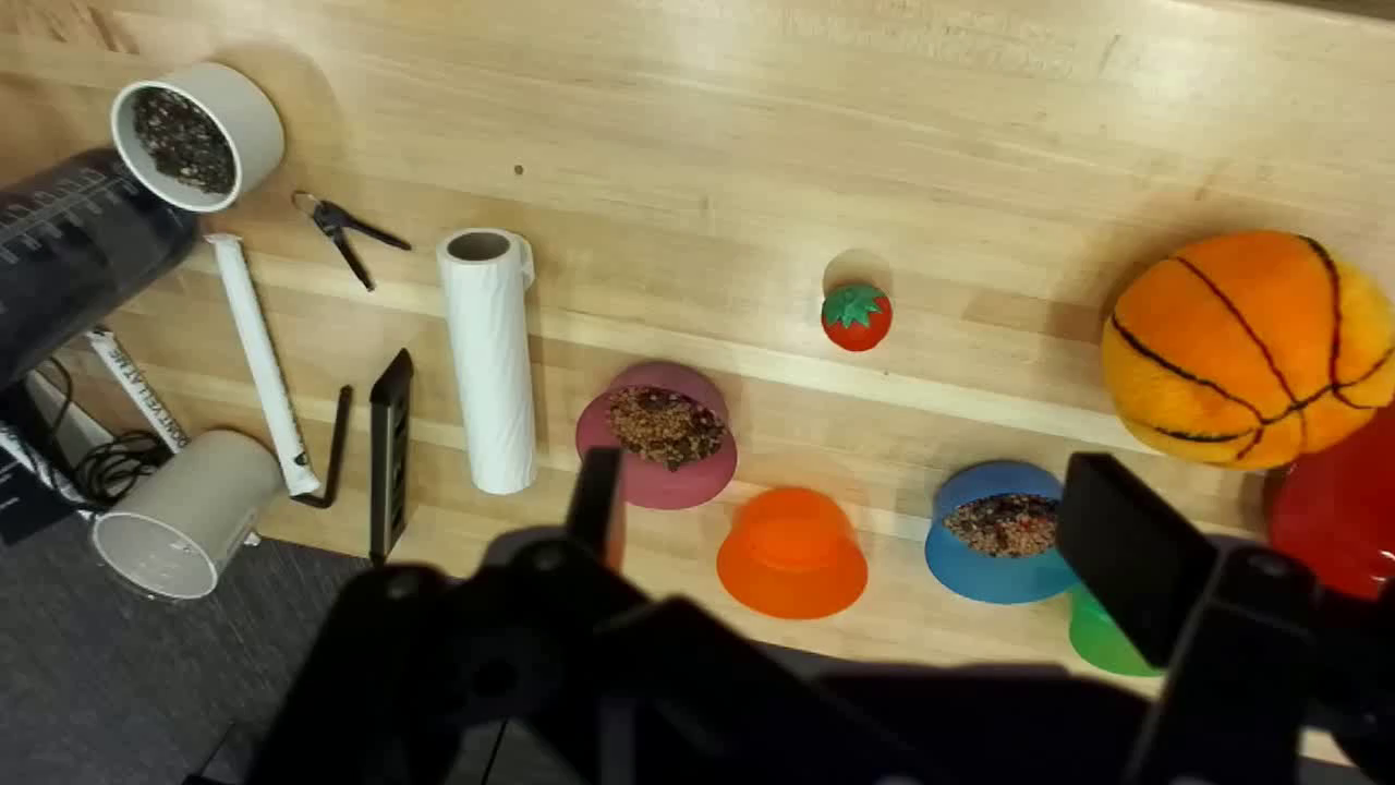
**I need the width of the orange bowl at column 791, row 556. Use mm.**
~120 mm.

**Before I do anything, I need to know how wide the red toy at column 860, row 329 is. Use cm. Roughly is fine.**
~4 cm.

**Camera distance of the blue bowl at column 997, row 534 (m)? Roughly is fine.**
~0.62 m.

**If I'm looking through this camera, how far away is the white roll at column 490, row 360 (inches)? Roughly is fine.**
~22 in.

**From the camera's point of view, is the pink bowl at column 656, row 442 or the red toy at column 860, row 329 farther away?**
The pink bowl.

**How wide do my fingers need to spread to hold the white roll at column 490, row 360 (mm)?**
~53 mm.

